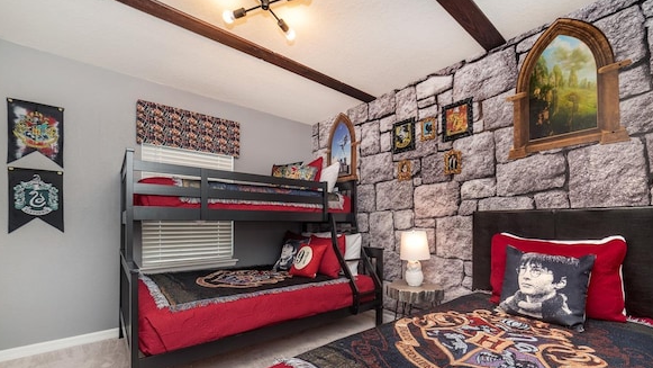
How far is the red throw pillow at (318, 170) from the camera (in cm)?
337.7
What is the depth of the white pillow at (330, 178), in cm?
320.5
